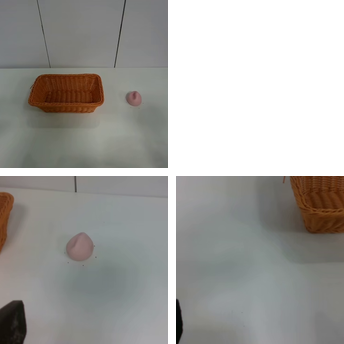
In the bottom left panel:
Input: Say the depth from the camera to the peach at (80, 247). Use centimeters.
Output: 47.5 cm.
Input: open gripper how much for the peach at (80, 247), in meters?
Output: 0.066 m.
